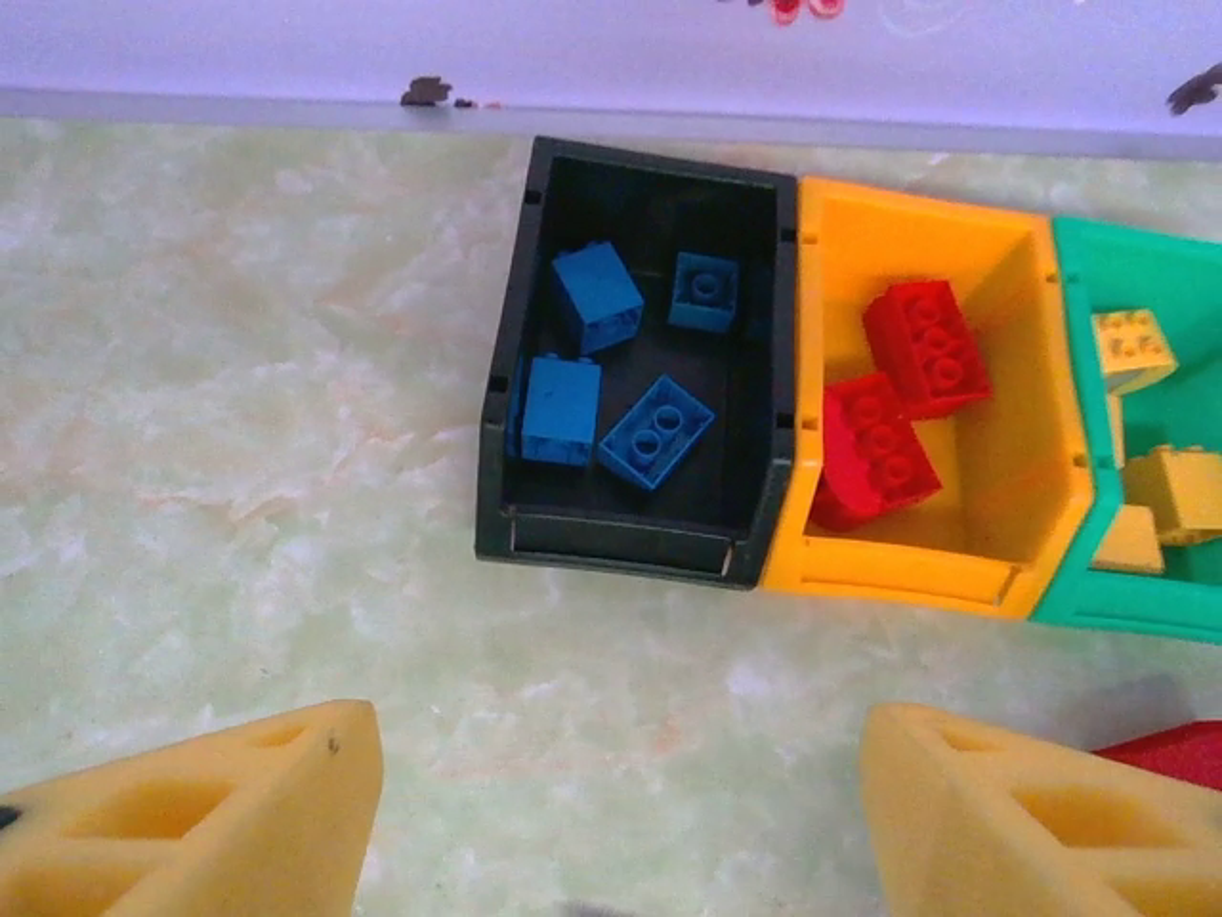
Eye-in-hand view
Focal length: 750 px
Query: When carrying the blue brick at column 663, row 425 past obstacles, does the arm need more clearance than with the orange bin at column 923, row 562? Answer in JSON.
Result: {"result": "no"}
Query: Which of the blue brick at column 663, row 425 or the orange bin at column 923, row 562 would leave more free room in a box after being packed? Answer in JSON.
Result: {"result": "the blue brick"}
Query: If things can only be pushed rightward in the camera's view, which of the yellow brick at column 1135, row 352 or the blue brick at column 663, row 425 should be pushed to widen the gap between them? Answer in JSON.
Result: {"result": "the yellow brick"}
